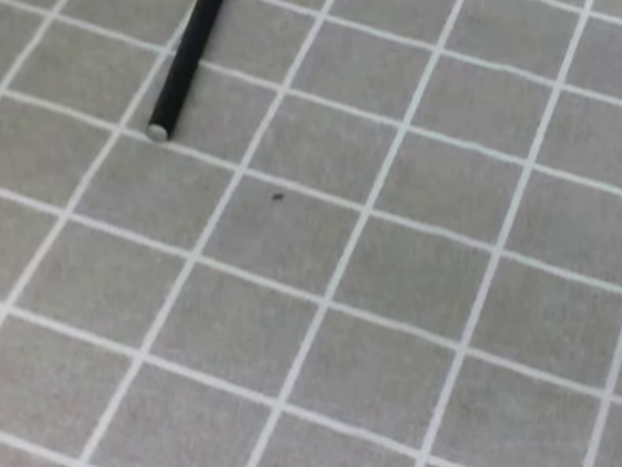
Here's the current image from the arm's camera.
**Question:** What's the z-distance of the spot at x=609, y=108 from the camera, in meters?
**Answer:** Approximately 0.375 meters.

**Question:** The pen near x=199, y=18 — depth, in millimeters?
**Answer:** Approximately 390 millimeters.

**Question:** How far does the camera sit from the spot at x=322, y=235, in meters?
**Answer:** Approximately 0.347 meters.

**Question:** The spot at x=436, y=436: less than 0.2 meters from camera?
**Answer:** No.

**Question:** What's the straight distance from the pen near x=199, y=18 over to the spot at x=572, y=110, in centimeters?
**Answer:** Approximately 14.6 centimeters.

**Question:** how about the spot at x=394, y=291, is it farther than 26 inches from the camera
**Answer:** No.

